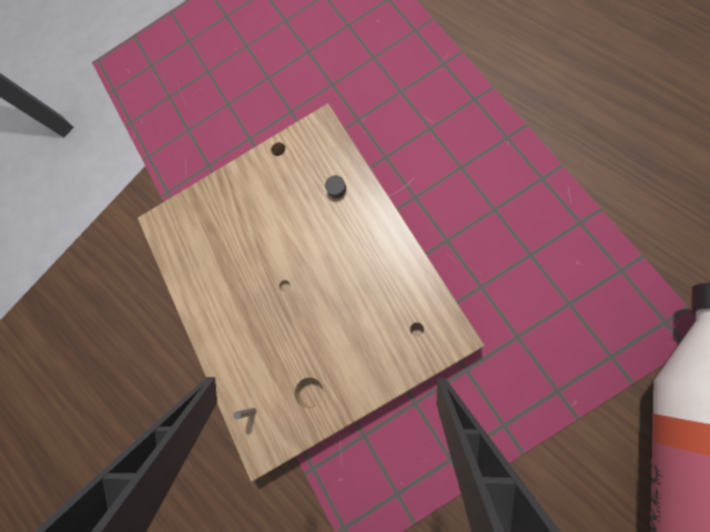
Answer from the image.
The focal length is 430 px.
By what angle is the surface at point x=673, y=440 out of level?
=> 72 deg
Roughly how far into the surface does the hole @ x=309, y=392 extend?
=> 1.0 cm
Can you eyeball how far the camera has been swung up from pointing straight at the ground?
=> 16 deg
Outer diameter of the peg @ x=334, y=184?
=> 1.3 cm
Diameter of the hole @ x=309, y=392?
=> 1.8 cm
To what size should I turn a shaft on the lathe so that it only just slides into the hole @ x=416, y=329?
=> 0.8 cm
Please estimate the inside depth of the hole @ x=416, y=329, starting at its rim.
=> 1.0 cm
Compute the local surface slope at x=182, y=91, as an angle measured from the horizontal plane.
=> 0 deg
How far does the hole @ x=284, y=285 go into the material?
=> 0.4 cm
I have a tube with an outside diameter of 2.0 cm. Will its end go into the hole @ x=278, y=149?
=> no
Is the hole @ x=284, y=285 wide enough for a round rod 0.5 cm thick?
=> yes
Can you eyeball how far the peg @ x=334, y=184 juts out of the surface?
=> 0.7 cm
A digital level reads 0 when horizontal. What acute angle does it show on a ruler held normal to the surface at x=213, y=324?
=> 90 deg
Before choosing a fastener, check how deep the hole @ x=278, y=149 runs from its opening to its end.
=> 1.4 cm
